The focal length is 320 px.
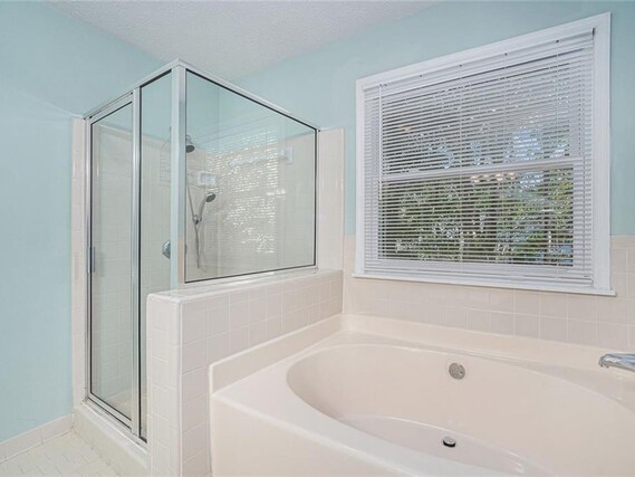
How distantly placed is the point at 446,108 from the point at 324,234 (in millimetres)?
1069

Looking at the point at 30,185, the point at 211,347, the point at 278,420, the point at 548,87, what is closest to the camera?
the point at 278,420

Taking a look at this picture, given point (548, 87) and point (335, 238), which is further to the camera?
point (335, 238)

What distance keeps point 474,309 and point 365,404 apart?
0.79 m

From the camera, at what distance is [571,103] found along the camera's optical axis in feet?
4.88

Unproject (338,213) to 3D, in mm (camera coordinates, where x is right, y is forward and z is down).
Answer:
(145, 2164, -165)

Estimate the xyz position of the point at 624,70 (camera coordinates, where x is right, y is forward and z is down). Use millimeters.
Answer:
(1369, 1384, -746)

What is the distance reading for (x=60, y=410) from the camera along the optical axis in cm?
195

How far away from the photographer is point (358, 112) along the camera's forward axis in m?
2.09

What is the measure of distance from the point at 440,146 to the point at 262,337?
4.65 ft

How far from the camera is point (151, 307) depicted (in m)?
1.29

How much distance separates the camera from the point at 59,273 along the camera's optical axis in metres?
1.95

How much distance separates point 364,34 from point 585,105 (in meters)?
1.35

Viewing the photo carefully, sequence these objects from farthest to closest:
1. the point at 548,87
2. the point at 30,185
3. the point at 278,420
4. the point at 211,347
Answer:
the point at 30,185, the point at 548,87, the point at 211,347, the point at 278,420

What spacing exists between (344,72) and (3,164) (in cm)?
200

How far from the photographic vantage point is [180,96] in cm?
140

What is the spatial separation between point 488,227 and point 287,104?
167cm

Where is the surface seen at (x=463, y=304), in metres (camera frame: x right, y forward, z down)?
(0.81, 1.76, 0.37)

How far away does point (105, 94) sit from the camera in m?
2.18

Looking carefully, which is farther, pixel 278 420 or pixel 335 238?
pixel 335 238

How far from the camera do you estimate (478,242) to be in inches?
67.7

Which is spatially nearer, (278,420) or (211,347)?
(278,420)

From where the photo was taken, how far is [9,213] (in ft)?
5.79
